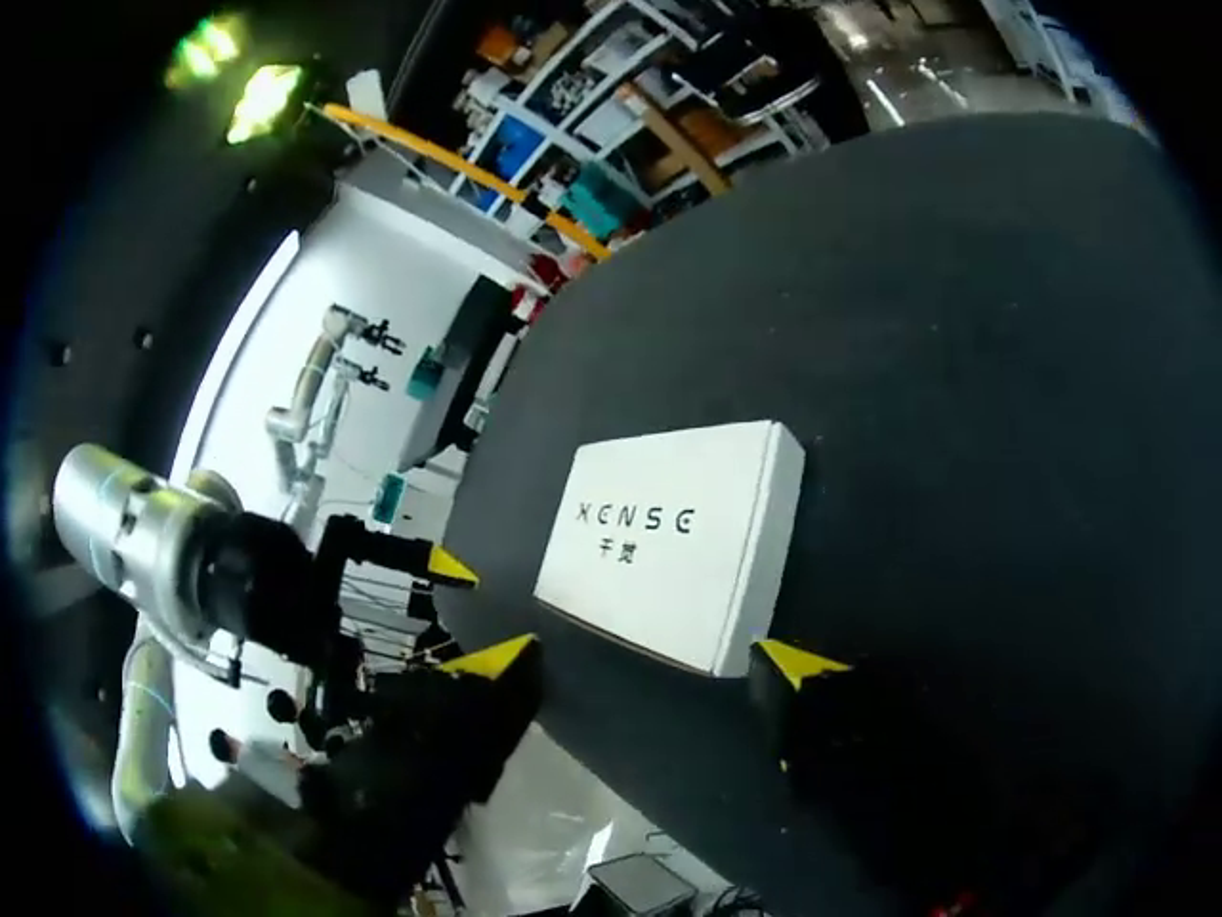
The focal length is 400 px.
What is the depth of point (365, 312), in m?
2.443
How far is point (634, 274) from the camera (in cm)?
53.8
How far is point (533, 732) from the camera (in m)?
1.497
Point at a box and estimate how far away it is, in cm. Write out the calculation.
Pixel: (673, 537)
Opposite edges: (640, 650), (700, 428)
Apparent size = √((700 - 640)² + (650 - 428)²) = 230 px
Physical size ≈ 14.5 cm
Depth = focal length · physical size / apparent size = 400 · 14.5 / 230 = 25.2 cm
